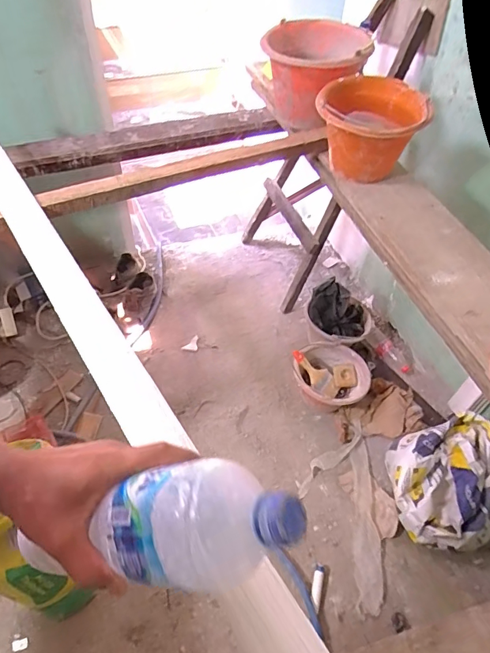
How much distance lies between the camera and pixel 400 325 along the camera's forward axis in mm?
1760

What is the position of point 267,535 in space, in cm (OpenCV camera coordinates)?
(1.3, 12.7, 26.4)

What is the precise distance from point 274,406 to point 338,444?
0.25 m

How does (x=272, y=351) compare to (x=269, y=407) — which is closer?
(x=269, y=407)

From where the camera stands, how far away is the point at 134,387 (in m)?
0.62

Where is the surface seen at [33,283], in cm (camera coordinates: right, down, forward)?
(-84.6, -17.2, 173.7)

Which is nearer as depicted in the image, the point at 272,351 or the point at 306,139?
the point at 306,139

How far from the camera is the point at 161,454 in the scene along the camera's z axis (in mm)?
350

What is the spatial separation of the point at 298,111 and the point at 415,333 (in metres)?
0.97

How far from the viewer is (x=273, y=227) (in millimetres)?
2402

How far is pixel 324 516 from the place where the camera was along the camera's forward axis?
133.9cm

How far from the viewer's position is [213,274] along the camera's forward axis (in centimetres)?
199.5

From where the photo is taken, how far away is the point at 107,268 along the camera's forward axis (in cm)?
197.6

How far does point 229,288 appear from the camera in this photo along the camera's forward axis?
1930 millimetres

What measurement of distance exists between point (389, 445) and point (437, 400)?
0.29m

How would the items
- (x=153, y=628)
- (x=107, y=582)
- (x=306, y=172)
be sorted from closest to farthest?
(x=107, y=582) < (x=153, y=628) < (x=306, y=172)

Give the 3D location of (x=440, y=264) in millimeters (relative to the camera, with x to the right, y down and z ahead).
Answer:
(402, -129, 892)

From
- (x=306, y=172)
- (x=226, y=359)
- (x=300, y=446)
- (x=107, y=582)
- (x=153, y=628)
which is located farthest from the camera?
(x=306, y=172)

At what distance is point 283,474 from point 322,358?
1.403 ft

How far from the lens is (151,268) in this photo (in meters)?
1.97

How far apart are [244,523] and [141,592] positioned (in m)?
1.11

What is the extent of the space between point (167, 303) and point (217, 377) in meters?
0.45
